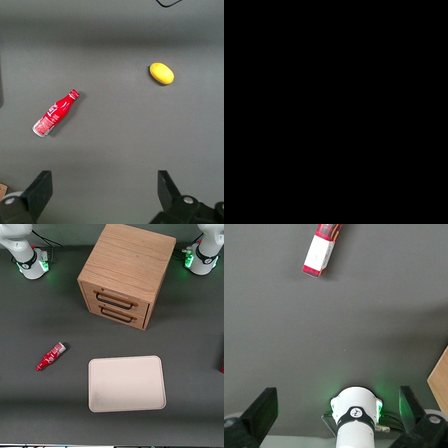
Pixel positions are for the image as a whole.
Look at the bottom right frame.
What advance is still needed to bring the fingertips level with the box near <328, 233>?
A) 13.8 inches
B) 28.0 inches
A
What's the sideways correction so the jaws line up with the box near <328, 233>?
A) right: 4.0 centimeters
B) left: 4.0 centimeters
B
